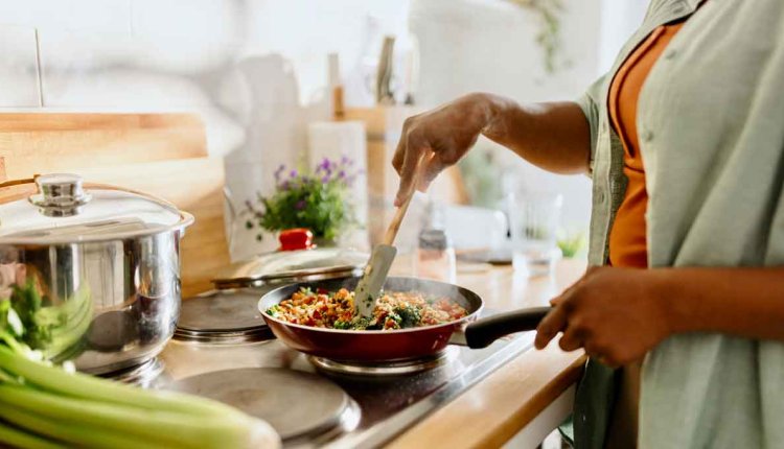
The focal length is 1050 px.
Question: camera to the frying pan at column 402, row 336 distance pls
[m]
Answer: ~1.14 meters

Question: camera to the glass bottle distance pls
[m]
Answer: ~1.60 meters

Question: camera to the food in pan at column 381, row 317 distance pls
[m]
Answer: ~1.22 meters

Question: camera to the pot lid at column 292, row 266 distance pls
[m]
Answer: ~1.46 meters

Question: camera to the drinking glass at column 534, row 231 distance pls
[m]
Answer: ~1.77 meters

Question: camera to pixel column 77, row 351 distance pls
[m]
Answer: ~1.08 meters

